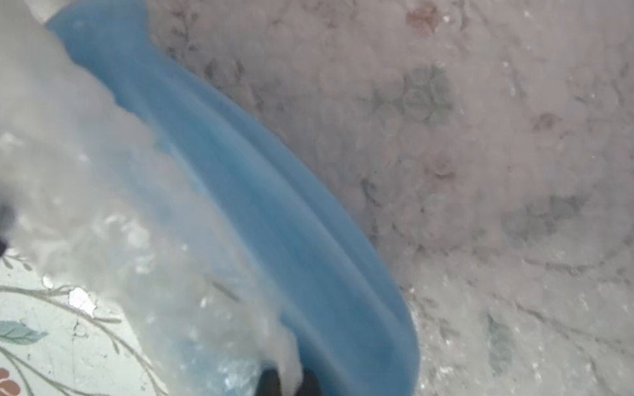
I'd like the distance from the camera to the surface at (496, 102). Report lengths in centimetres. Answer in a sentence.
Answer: Seen from the camera, the surface at (496, 102) lies at a depth of 15.1 cm.
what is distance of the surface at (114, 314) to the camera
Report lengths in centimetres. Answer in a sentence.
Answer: From the viewpoint of this photo, the surface at (114, 314) is 16.0 cm away.
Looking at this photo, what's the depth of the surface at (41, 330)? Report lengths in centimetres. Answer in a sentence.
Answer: By my estimate, the surface at (41, 330) is 16.1 cm from the camera.
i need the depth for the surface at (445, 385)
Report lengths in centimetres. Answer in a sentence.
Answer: The distance between the lens and the surface at (445, 385) is 17.1 cm.
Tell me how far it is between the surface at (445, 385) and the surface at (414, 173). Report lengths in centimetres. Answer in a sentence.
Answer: The real-world distance between the surface at (445, 385) and the surface at (414, 173) is approximately 7.5 cm.
